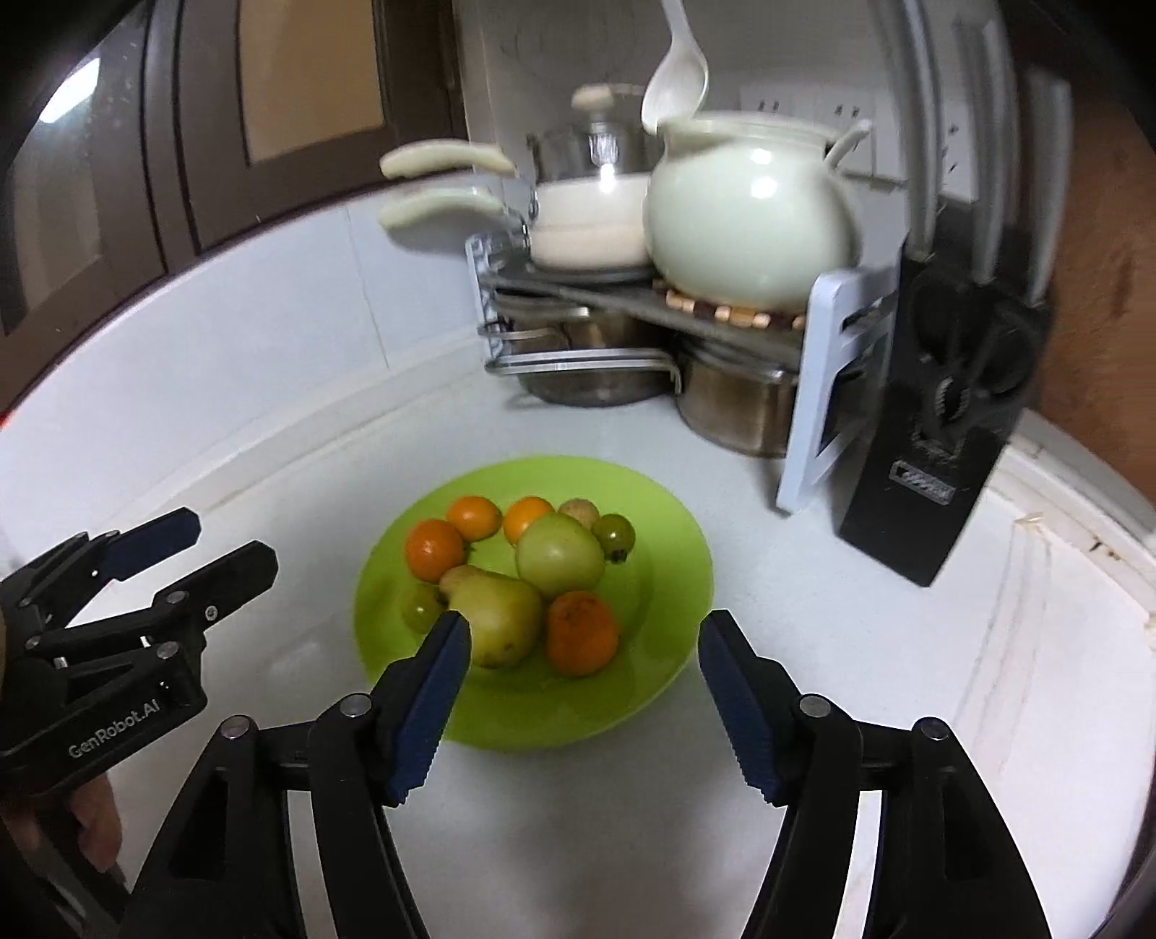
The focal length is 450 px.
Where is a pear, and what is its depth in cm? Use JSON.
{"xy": [499, 615], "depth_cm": 20.5}
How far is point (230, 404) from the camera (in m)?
0.356
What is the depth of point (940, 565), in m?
0.214
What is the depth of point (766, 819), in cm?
15.1
